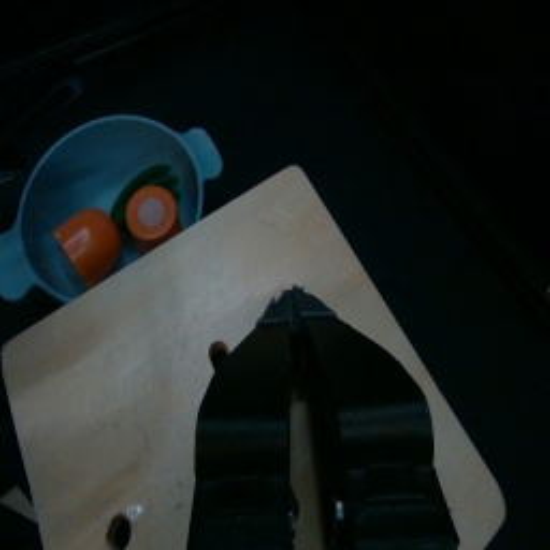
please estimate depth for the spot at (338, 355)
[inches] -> 3.6 in
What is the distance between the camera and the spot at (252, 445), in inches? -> 2.8 in
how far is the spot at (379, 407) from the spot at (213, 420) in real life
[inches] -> 1.4 in
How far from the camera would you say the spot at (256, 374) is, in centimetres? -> 8.5 cm
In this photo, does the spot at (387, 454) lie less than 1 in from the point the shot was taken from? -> no
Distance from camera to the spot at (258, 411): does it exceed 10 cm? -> no
